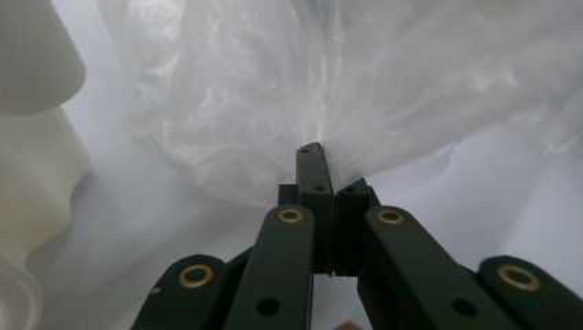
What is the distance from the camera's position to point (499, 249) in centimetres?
12.3

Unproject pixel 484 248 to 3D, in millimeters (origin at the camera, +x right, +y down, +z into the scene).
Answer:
(80, 34, 122)

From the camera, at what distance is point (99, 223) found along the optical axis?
0.11 metres

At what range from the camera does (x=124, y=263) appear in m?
0.10

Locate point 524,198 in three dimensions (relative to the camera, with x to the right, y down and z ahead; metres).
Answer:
(0.108, 0.016, 0.137)

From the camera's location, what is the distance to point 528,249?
0.12 m

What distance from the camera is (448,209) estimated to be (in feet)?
0.42

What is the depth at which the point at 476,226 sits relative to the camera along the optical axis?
0.13 meters

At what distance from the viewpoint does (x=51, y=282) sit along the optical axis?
3.74 inches

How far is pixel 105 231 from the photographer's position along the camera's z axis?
10.5 centimetres

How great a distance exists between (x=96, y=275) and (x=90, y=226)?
0.02 m

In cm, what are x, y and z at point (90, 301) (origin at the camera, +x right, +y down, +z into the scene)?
(-6.3, 4.3, 9.3)

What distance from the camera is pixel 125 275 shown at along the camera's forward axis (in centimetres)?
9.8
